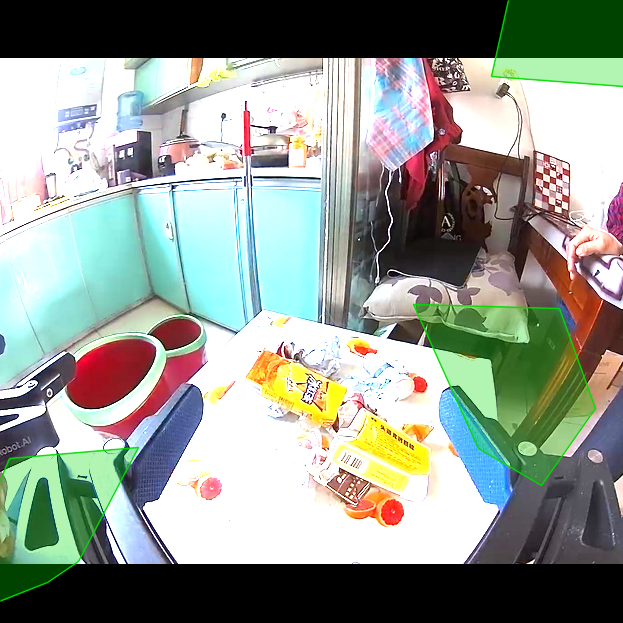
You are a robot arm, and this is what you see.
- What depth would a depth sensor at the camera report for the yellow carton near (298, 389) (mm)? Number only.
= 372
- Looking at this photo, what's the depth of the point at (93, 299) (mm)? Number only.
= 1260
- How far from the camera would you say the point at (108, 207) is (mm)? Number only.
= 1181
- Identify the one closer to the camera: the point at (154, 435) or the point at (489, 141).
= point at (154, 435)
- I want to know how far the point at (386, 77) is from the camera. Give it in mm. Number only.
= 473
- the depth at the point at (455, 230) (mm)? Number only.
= 1058
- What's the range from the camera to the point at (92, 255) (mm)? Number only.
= 1188
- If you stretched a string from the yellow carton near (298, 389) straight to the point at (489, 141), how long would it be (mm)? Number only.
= 1205
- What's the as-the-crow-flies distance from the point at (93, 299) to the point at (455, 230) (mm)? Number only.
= 1889
